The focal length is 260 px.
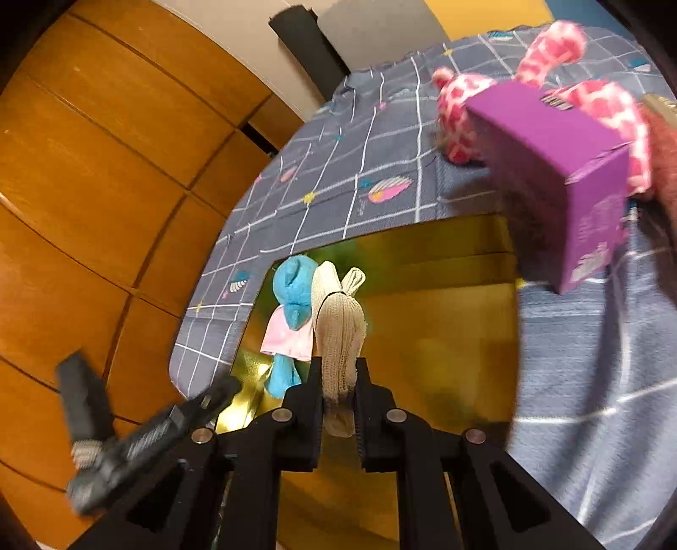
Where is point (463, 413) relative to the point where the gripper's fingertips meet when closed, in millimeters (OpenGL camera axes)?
(89, -48, -27)

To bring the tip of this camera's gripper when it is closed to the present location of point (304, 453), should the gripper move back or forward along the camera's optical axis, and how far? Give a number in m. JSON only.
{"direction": "back", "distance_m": 0.062}

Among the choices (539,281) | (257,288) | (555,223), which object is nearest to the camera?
(555,223)

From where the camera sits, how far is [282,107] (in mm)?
1064

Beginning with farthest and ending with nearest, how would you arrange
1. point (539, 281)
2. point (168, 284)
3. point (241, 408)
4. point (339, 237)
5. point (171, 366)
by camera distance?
point (168, 284) > point (171, 366) > point (339, 237) > point (241, 408) > point (539, 281)

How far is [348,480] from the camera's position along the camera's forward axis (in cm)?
18.2

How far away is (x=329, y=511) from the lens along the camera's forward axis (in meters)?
0.174

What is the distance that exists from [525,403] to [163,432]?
0.752 feet

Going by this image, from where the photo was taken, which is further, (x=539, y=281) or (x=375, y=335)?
(x=375, y=335)

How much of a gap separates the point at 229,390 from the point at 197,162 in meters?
0.918

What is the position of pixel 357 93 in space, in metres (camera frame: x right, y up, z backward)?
(0.062, 0.604, -0.606)

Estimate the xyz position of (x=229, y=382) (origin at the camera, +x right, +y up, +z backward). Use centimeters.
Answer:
(-8.6, -7.0, -18.9)

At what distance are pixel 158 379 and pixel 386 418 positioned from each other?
82.9 centimetres

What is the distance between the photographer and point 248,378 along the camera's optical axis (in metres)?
0.292

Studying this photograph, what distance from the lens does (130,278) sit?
600mm

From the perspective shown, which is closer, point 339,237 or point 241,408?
point 241,408

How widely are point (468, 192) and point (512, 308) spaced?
13.9 centimetres

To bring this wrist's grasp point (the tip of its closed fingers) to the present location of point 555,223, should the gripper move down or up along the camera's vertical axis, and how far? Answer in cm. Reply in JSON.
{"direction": "up", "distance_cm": 7.5}

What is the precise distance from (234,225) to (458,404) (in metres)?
0.676

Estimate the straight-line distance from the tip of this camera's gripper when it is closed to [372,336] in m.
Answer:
0.113

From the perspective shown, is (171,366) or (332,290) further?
(171,366)

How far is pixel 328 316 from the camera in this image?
0.418 ft

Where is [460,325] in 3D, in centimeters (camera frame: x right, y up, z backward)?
(9.8, -2.4, -18.9)

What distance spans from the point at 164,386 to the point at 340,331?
2.634 feet

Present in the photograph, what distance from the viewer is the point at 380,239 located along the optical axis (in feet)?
0.749

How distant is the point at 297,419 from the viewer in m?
0.080

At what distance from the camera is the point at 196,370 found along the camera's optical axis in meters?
0.449
